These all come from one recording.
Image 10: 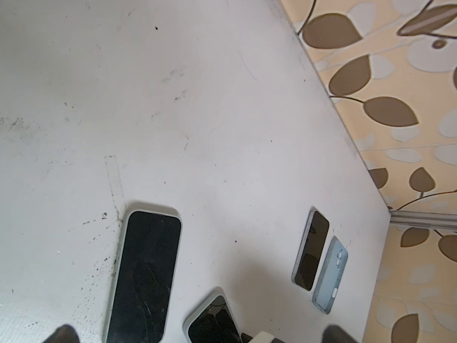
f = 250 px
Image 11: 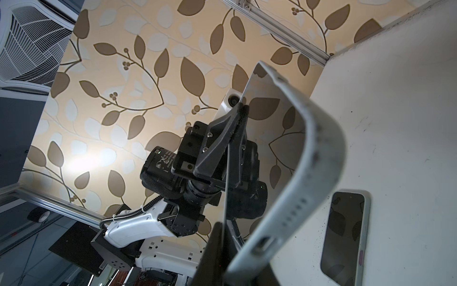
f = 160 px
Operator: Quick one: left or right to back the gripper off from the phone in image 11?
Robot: Left.
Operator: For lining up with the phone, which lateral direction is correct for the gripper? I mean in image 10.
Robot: Left.
